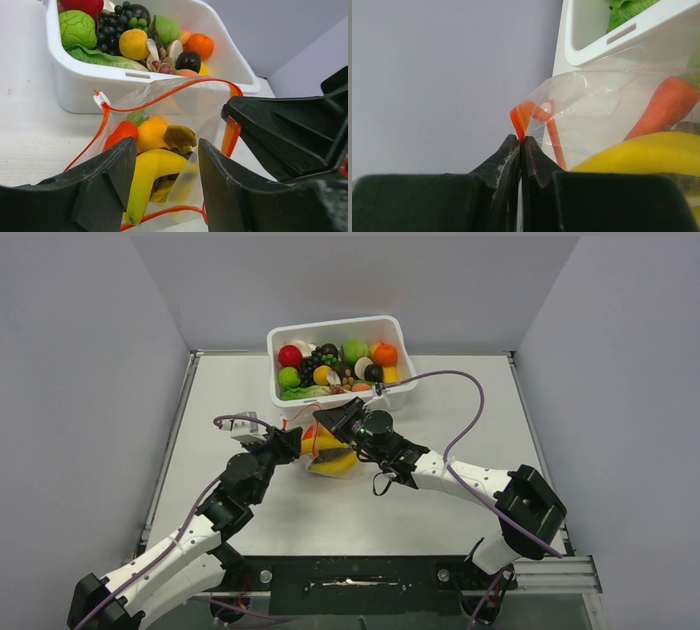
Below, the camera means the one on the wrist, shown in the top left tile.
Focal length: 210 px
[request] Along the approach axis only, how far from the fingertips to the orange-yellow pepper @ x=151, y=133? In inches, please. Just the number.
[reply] 3.7
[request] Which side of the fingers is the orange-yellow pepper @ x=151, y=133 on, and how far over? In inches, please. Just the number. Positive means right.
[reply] -1.1
